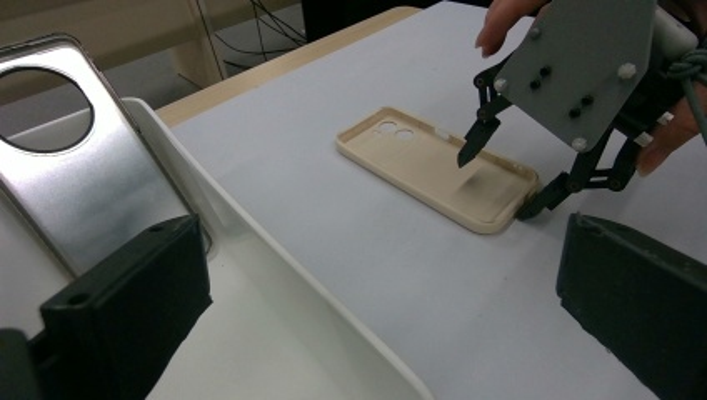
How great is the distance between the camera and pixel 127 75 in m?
2.075

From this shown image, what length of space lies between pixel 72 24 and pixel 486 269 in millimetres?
1593

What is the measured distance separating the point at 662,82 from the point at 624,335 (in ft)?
0.535

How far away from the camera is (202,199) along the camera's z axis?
0.783 feet

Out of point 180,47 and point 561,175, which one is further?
point 180,47

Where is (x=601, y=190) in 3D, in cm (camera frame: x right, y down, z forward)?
(19.8, -0.8, 28.6)

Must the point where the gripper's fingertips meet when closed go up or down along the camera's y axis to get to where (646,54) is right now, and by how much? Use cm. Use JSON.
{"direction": "up", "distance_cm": 6.8}

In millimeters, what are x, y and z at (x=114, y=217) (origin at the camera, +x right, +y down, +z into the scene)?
(-156, 11, 235)

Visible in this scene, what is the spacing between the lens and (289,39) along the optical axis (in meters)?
2.029

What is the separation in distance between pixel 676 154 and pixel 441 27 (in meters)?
0.358

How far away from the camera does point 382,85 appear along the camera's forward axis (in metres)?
0.431

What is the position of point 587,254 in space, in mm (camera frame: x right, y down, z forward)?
(52, 12, 79)

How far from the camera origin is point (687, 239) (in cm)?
24.9

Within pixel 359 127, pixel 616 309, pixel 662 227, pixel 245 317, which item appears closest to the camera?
pixel 616 309

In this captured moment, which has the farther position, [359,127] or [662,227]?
[359,127]

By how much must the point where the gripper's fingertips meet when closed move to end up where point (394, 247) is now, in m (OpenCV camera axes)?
(0.020, 0.026, 0.145)

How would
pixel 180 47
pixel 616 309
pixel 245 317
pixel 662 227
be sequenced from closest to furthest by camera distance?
pixel 616 309, pixel 245 317, pixel 662 227, pixel 180 47

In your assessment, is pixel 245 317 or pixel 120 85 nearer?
pixel 245 317

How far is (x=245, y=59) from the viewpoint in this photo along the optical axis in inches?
80.55

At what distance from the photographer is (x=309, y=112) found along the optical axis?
15.67 inches

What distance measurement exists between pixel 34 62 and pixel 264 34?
6.730ft

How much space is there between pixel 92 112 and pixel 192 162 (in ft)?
0.335

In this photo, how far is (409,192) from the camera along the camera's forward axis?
0.294 meters

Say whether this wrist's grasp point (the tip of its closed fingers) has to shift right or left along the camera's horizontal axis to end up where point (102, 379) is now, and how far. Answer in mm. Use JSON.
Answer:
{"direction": "left", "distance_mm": 50}

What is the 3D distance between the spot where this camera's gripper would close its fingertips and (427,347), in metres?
0.124

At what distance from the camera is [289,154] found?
0.345 metres

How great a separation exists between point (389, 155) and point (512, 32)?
32.7 centimetres
